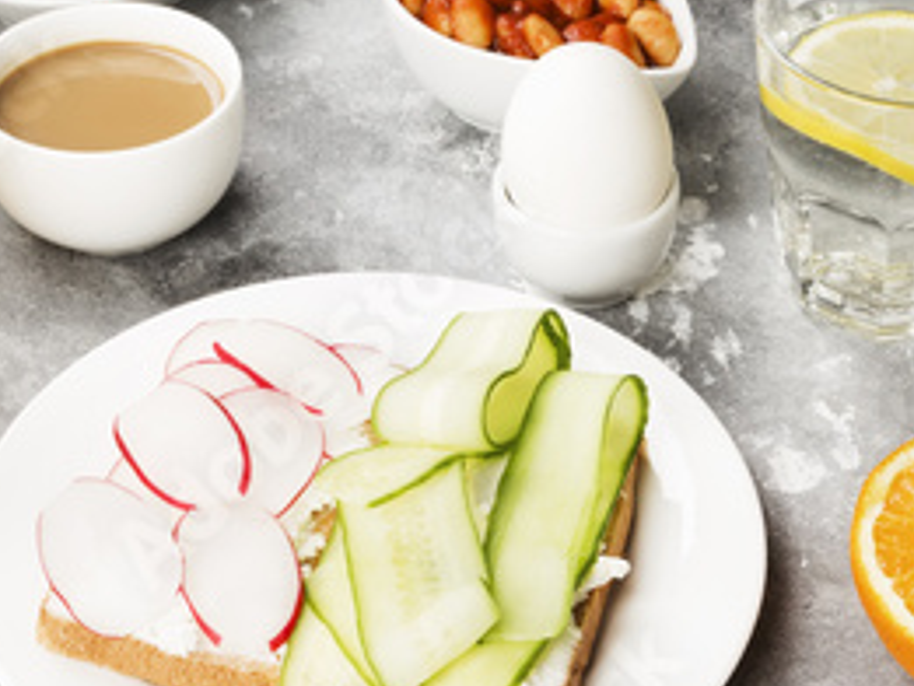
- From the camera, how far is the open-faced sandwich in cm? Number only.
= 66.6
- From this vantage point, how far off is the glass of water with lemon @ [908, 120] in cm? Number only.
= 74.0
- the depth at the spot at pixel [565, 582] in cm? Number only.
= 66.7
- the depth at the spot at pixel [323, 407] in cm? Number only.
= 72.1
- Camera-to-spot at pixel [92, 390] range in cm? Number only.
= 74.4
